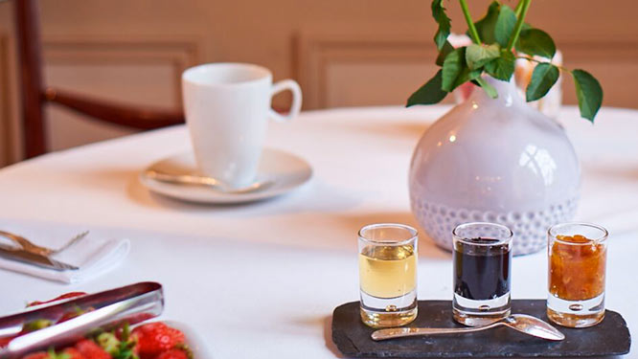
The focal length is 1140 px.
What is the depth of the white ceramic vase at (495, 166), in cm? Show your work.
Edges: (514, 82), (515, 256)
Actual span across the view ≈ 18.4 cm
Span in pixels = √((515 − 514)² + (256 − 82)²) = 174 px
Distance = focal length × actual span ÷ span in pixels = 1140 × 18.4 ÷ 174 = 120.6 cm
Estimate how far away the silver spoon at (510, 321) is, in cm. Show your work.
Edges: (372, 332), (561, 332)
Actual span across the view ≈ 16.9 cm
Span in pixels = 561 − 372 = 189 px
Distance = focal length × actual span ÷ span in pixels = 1140 × 16.9 ÷ 189 = 101.9 cm
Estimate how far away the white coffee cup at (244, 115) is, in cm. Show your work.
Edges: (240, 62), (240, 188)
Actual span across the view ≈ 15.5 cm
Span in pixels = 188 − 62 = 126 px
Distance = focal length × actual span ÷ span in pixels = 1140 × 15.5 ÷ 126 = 140.2 cm
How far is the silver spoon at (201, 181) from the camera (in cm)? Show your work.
Edges: (142, 175), (271, 187)
Actual span across the view ≈ 16.3 cm
Span in pixels = √((271 − 142)² + (187 − 175)²) = 130 px
Distance = focal length × actual span ÷ span in pixels = 1140 × 16.3 ÷ 130 = 142.9 cm
